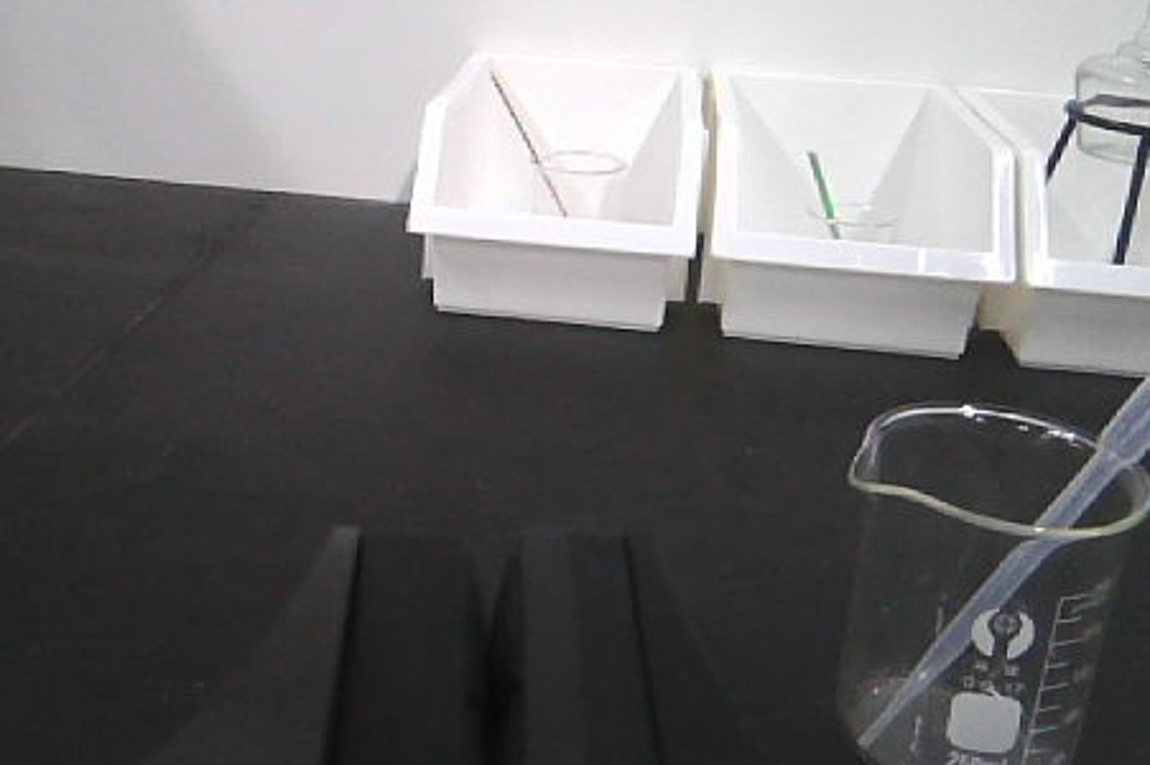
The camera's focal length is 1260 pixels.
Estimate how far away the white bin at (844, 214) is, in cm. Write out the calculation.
Physical size ≈ 15.2 cm
Endpoints: (714, 206), (1012, 225)
Size in the image = √((1012 - 714)² + (225 - 206)²) = 299 px
Distance from the camera = focal length × physical size / size in the image = 1260 × 15.2 / 299 = 64.1 cm
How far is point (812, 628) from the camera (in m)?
0.448
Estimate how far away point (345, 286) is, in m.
0.746
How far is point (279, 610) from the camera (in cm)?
44.3
